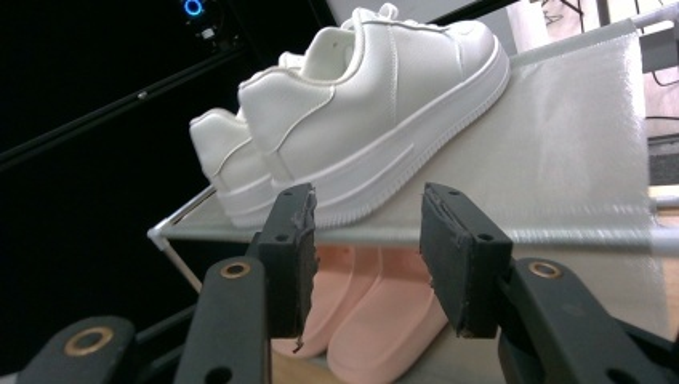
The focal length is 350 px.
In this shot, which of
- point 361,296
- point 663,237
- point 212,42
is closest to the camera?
point 663,237

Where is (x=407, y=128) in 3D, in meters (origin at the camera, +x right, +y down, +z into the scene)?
(0.046, -0.041, 0.227)

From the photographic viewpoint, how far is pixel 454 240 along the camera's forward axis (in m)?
0.08

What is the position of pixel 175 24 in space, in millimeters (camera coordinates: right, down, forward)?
(-587, -606, 1248)

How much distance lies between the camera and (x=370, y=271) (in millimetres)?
409

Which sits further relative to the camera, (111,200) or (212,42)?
(212,42)

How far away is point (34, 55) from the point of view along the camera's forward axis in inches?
37.74

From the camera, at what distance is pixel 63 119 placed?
3.256ft

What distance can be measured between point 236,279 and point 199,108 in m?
1.35

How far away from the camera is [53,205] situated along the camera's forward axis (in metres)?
0.98

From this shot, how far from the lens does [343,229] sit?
0.695ft

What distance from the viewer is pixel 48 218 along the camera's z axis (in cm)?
96.9

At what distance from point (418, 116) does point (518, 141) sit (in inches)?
2.49

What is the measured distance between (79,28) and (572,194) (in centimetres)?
134.2

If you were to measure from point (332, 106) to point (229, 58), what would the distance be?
131.6cm

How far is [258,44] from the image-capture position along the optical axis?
1.42 metres

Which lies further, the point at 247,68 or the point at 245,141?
the point at 247,68

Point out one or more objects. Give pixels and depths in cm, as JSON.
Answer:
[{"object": "pink shoes", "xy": [377, 304], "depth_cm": 36.2}]
